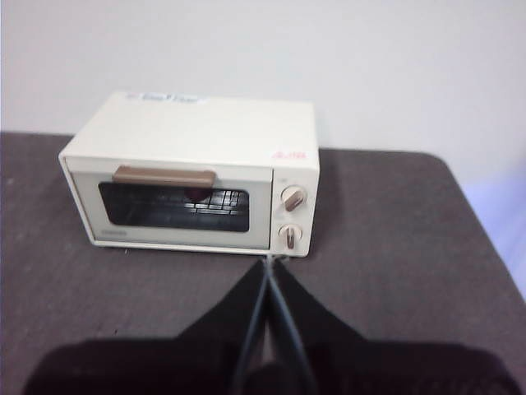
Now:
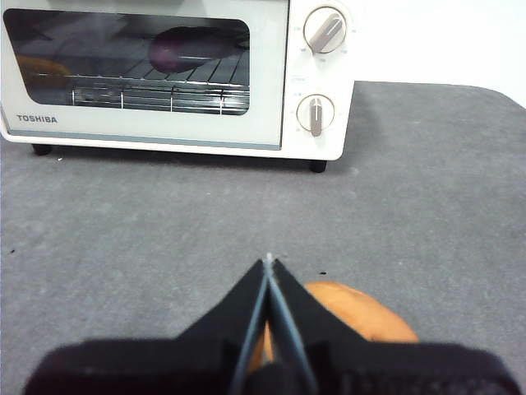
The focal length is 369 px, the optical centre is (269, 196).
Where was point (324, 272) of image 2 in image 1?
hidden
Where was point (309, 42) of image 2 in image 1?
[284, 202]
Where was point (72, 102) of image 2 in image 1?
[136, 224]
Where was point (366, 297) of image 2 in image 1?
hidden
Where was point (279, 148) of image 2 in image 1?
[269, 249]
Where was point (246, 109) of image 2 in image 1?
[246, 229]
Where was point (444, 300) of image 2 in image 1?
hidden
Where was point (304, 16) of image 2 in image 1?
[281, 189]
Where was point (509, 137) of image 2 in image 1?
[434, 216]
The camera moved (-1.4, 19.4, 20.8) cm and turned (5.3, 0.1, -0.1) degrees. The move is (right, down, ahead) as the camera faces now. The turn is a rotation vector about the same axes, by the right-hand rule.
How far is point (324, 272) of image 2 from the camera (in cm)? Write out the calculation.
Match in image 1: hidden, so can't triangulate
Depth by eye ≈ 29.6 cm
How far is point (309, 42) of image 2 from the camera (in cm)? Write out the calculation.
Match in image 1: (284, 202)
Lens distortion: small
Corrected for the turn = (284, 202) rotated by (-5.3, -0.1, 0.1) degrees = (283, 236)
Parallax in y = 236 - 42 = 194 px
Pixels from centre = 236 - 196 = 40 px
Depth = (focal length * move down - pixels from centre * move ahead) / parallax = (369 * 19.4 - 40 * 20.8) / 194 = (7158.6 - 832) / 194 = 6326.6 / 194 = 32.6 cm
